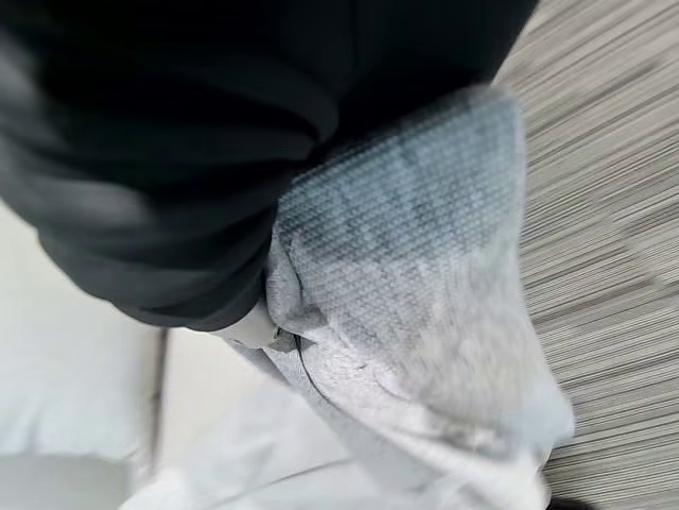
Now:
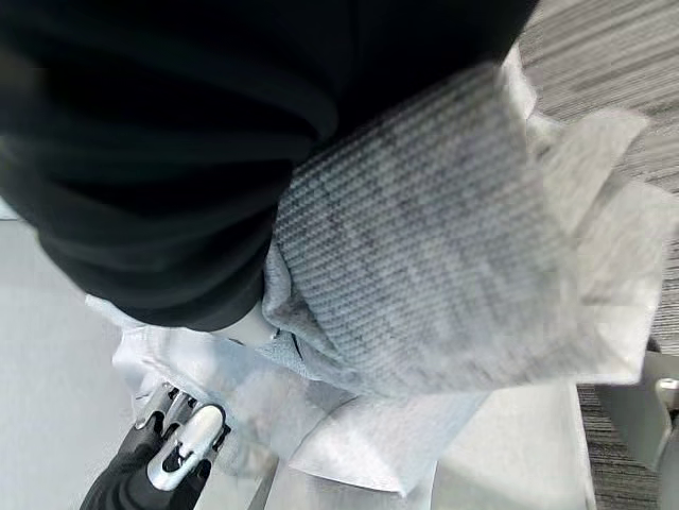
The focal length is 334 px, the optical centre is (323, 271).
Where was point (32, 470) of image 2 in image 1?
out of view
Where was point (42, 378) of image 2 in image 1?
out of view
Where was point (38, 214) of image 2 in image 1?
on the gripper
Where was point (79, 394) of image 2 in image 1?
out of view
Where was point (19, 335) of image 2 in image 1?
out of view
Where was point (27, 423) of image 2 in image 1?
out of view
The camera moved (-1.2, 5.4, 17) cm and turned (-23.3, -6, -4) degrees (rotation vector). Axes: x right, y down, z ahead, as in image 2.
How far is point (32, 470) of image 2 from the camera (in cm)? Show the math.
Match in image 1: out of view, so can't triangulate
Depth by eye ≈ 46.0 cm
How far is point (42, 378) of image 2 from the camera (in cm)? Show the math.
Match in image 1: out of view, so can't triangulate
Depth by eye ≈ 46.9 cm
